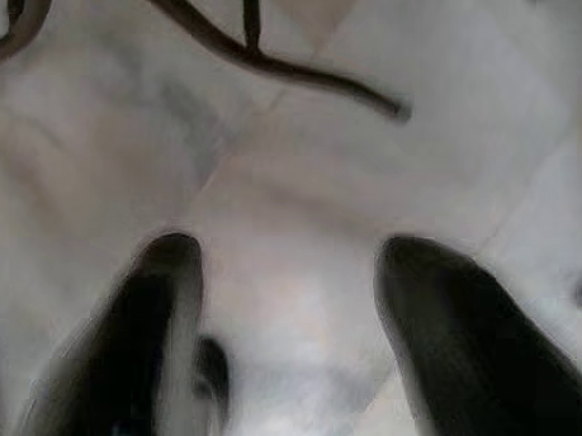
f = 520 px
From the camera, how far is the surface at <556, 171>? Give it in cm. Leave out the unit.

71.3

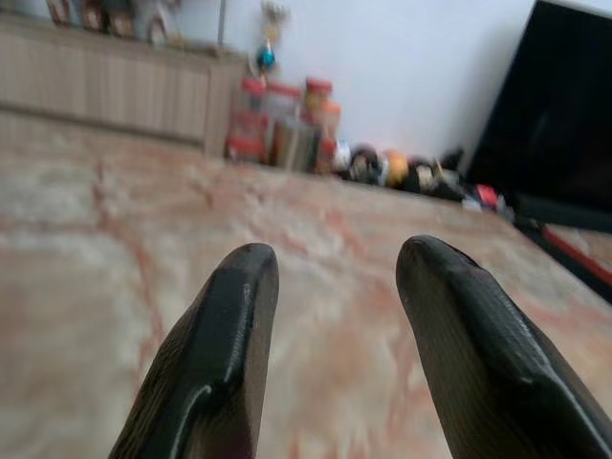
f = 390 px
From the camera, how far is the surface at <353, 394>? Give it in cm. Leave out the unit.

29.9

